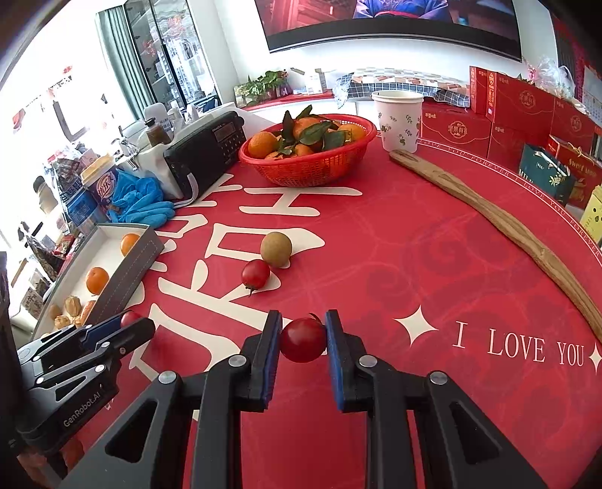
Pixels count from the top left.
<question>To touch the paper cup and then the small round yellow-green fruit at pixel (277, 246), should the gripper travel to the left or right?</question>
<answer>left</answer>
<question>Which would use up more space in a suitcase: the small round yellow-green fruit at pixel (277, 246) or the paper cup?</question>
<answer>the paper cup</answer>
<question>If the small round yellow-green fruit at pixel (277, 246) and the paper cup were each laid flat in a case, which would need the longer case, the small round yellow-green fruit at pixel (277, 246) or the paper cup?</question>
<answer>the paper cup</answer>
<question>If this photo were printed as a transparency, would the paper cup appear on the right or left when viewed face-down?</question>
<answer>left</answer>
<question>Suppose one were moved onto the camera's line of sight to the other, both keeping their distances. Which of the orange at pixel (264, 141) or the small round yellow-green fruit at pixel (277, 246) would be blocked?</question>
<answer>the orange</answer>
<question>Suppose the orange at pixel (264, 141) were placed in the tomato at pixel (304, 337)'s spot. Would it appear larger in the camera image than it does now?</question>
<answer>yes</answer>
